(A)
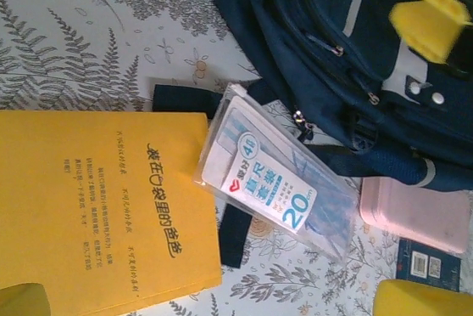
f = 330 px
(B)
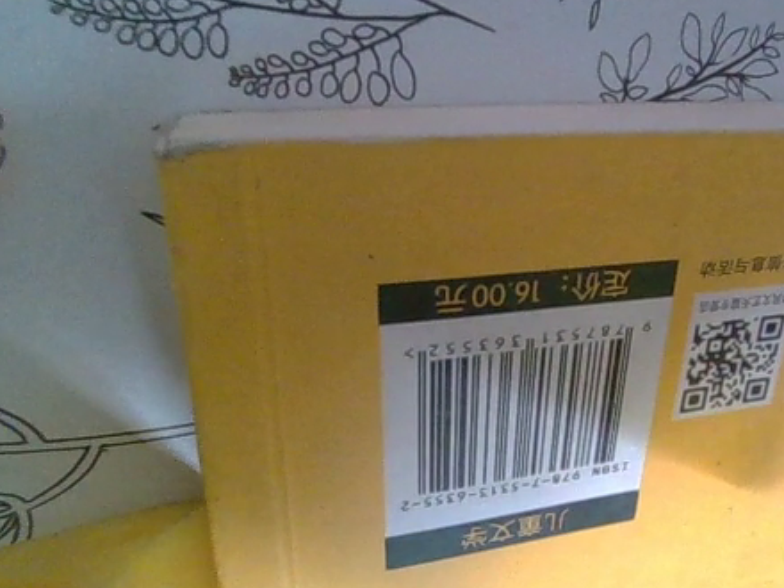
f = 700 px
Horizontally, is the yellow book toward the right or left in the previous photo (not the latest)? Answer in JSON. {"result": "left"}
